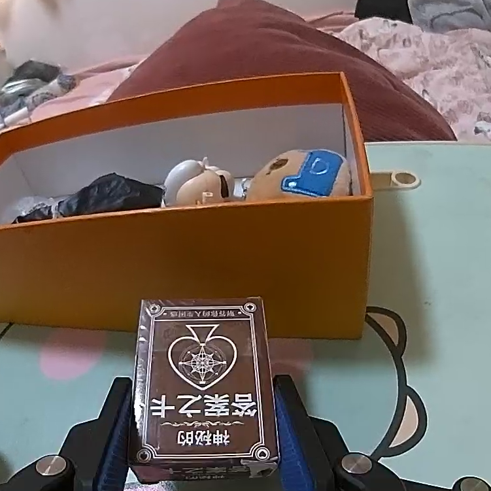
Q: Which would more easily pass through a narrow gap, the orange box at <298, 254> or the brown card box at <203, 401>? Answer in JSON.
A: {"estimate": "the brown card box"}
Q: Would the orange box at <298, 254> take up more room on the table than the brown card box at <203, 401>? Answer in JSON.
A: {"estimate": "yes"}
